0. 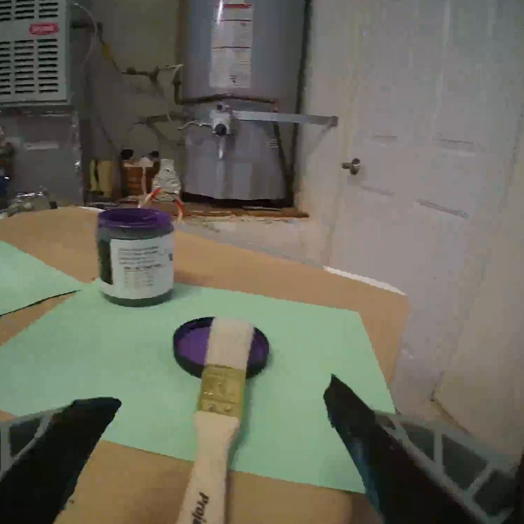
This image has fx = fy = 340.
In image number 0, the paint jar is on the left.
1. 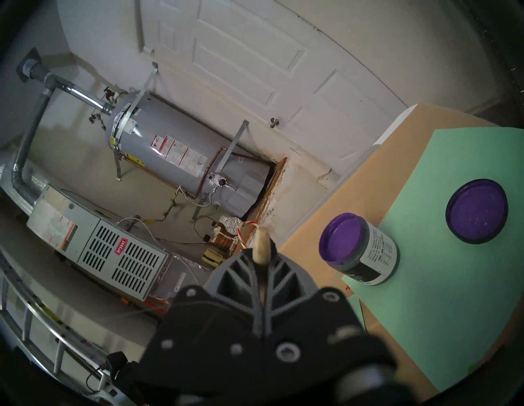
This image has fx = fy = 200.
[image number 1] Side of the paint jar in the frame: right.
